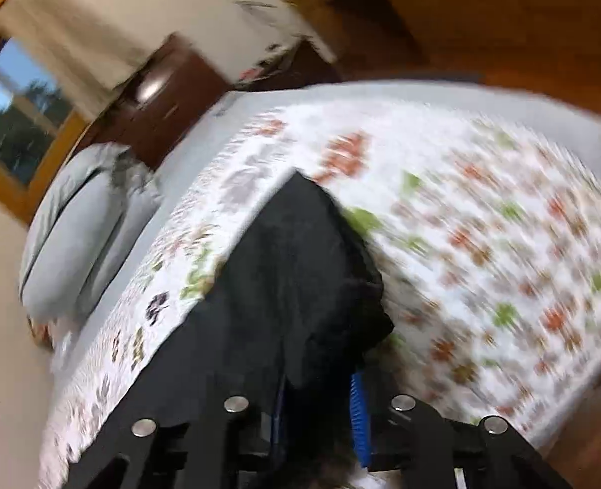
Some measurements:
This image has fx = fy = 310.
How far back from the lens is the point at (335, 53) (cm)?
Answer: 178.3 cm
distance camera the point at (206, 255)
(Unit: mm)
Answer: 404 mm
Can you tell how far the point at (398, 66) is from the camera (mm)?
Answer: 1572 mm
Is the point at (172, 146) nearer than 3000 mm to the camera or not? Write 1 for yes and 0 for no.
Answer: 1
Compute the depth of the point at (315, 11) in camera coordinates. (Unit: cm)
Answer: 156.7 cm
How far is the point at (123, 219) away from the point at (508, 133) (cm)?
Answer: 112.7 cm
